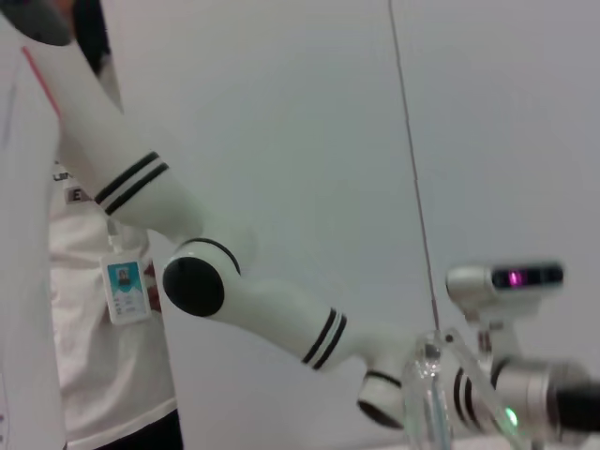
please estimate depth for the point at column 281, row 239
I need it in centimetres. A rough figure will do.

79 centimetres

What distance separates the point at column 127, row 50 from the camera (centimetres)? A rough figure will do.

77 centimetres

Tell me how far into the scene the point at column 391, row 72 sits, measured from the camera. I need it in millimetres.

756 millimetres

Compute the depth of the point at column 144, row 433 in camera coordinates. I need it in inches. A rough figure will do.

34 inches

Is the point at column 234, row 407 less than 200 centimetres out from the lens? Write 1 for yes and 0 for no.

1

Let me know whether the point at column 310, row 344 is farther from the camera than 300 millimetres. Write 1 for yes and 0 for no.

1

